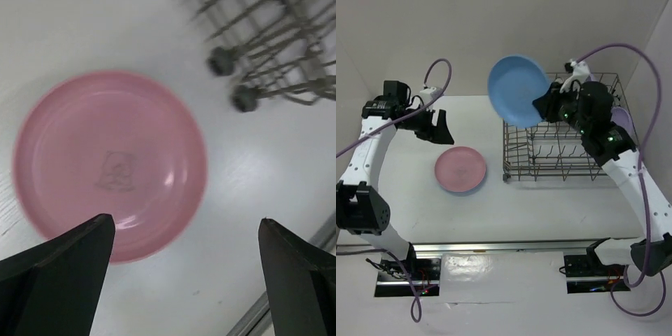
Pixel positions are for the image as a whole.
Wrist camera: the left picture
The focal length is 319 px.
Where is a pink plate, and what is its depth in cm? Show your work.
Position in the image: (109, 163)
Edges: (21, 130), (202, 196)
Size in pixels = √((202 − 21)² + (196 − 130)²) = 193 px
Actual size ≈ 19.6 cm
Distance = focal length × actual size / size in pixels = 319 × 19.6 / 193 = 32.4 cm
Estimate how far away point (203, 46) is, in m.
0.38
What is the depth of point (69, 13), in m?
0.32
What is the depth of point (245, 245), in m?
0.44
